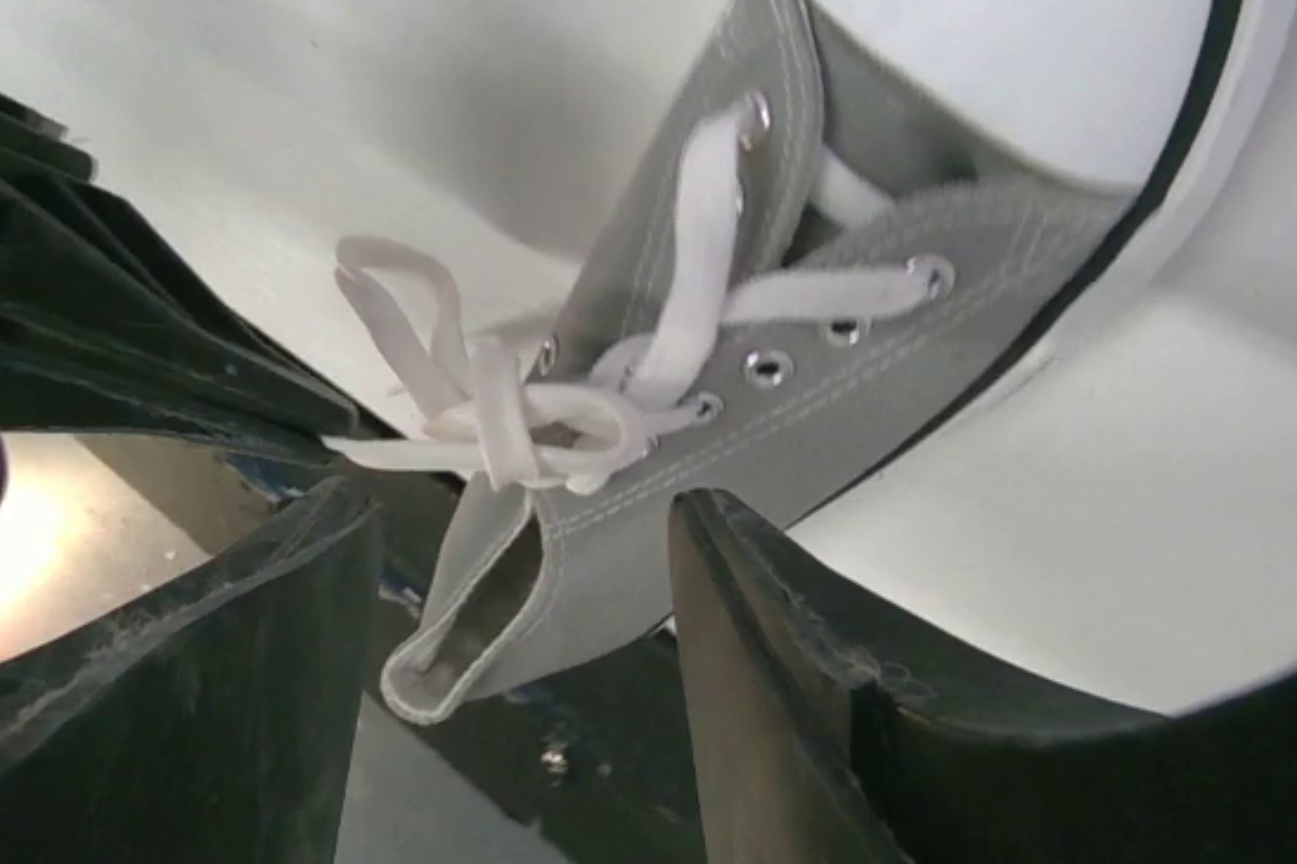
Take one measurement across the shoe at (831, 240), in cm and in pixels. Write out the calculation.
Actual size ≈ 8.1 cm
Opposite edges: (693, 71), (965, 405)
Size in pixels = √((965 − 693)² + (405 − 71)²) = 431 px
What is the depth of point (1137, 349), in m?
0.196
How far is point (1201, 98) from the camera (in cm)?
14.8
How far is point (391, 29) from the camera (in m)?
0.279
